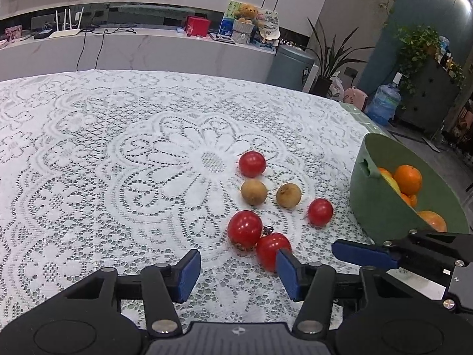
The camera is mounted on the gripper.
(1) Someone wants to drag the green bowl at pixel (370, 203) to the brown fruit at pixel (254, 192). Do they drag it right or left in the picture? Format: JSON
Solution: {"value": "left"}
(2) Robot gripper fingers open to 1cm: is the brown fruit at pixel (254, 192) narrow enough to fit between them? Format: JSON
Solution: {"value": false}
